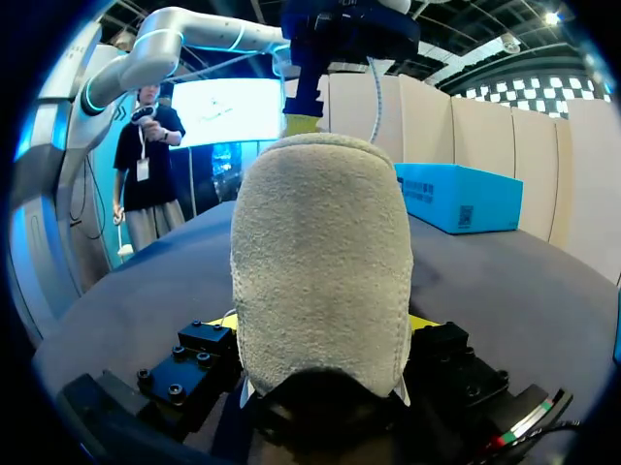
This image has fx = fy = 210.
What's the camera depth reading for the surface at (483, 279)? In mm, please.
195

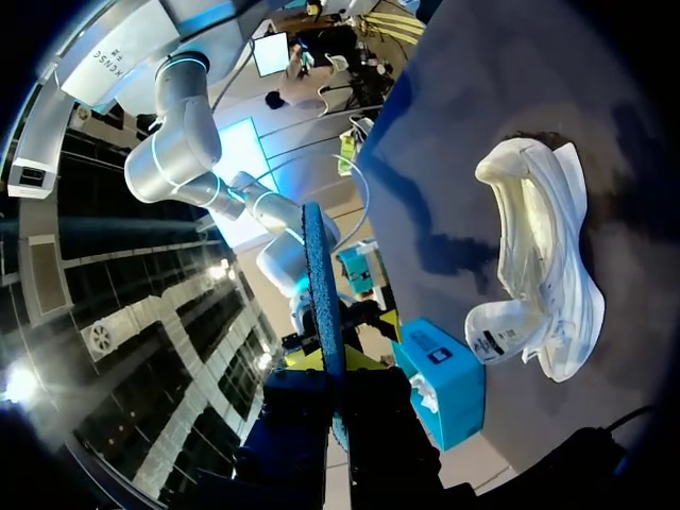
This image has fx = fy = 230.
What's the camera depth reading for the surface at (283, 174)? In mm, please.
2027

